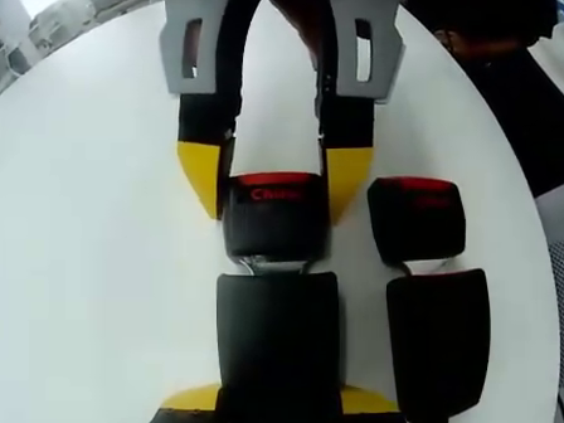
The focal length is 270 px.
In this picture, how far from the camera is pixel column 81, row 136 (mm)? 186
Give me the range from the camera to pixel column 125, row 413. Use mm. 97
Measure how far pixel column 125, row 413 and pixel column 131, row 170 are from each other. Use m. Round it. 0.16
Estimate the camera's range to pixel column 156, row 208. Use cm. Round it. 15
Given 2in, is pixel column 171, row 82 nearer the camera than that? nope
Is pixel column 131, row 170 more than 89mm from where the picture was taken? yep
